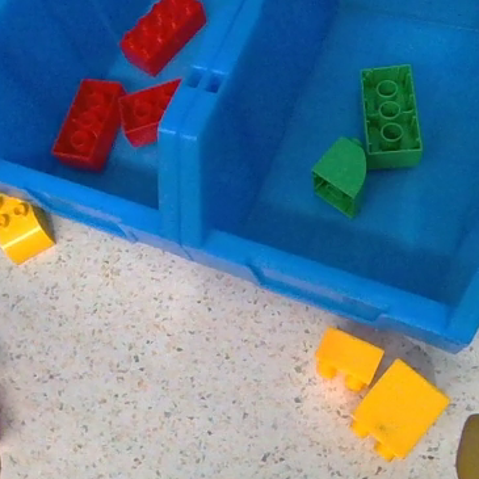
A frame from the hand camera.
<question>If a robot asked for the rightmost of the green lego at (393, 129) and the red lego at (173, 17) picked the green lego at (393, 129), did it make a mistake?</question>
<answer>no</answer>
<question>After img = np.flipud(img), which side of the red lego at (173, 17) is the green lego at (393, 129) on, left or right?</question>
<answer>right</answer>
